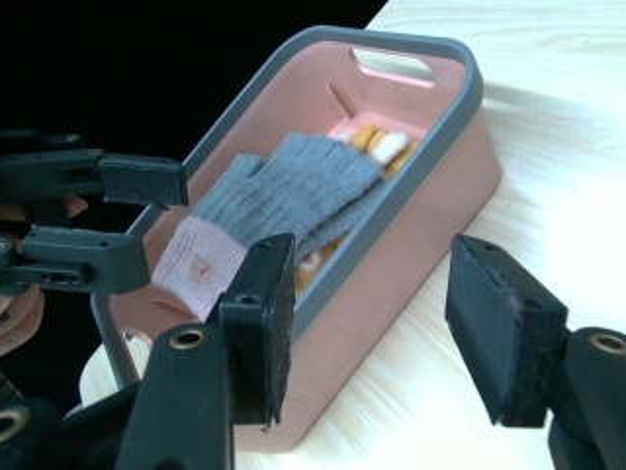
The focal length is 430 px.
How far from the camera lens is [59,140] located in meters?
0.224

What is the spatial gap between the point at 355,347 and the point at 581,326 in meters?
0.120

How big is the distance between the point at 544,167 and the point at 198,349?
258mm

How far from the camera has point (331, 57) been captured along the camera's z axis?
13.20 inches

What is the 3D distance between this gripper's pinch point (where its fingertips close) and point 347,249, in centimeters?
8.7

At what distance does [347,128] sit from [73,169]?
0.236 meters

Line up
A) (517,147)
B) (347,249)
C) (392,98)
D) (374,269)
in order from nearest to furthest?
(347,249), (374,269), (517,147), (392,98)

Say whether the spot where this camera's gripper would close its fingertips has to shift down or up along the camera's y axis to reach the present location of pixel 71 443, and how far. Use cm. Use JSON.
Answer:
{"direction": "down", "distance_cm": 2.3}

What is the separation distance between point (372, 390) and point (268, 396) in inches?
7.75

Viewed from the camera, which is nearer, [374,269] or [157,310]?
[374,269]

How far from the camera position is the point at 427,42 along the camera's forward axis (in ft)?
0.780

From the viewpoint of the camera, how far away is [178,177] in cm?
21.2

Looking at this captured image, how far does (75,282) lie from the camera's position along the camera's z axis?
160mm

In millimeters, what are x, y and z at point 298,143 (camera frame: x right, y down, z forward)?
(-11, -68, 319)

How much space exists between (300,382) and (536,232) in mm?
160

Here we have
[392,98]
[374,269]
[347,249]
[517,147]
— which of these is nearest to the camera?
[347,249]

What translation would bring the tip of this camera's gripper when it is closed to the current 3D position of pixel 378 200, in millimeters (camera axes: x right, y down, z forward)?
(18, -23, 89)

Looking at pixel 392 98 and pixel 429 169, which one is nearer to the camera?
pixel 429 169

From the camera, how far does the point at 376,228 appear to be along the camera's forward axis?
0.204 metres

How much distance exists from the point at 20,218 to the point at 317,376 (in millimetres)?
175

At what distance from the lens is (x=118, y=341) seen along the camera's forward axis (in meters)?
0.292

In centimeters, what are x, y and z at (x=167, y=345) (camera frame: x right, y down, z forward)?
(-2.4, 1.8, 7.0)

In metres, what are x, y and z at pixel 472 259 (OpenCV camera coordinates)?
(0.030, 0.005, 0.077)

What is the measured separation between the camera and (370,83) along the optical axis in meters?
0.330

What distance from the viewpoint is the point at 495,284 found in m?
0.068

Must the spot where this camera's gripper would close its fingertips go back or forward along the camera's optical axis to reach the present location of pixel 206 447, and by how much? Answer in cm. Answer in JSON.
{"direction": "back", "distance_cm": 6.2}

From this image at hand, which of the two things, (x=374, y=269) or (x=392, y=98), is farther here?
(x=392, y=98)
